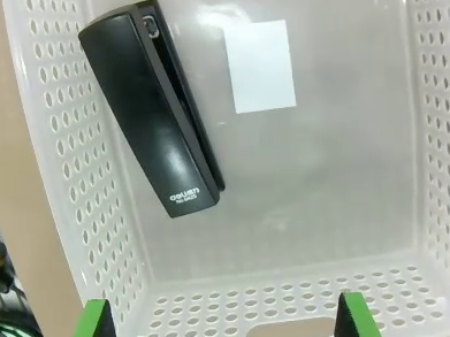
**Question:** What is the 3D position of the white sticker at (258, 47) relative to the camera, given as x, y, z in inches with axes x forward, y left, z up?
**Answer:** 9.0, -0.9, 3.1

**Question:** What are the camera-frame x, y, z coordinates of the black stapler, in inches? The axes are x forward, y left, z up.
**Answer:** 7.0, 1.6, 2.6

